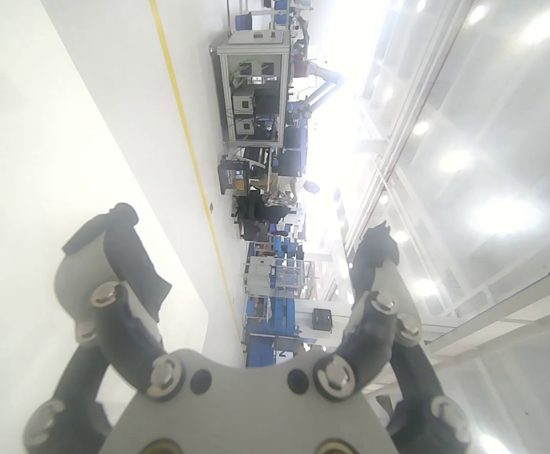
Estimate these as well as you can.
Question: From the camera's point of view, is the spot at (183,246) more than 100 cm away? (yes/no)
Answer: Yes.

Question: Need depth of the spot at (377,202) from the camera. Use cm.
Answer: Around 925.0 cm.

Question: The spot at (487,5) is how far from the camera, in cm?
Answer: The camera is 597.1 cm from the spot at (487,5).

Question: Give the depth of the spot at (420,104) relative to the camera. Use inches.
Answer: Roughly 303.7 in.

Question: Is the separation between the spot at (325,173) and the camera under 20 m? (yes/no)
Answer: Yes.

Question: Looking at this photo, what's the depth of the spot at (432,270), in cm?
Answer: Close to 767.8 cm.

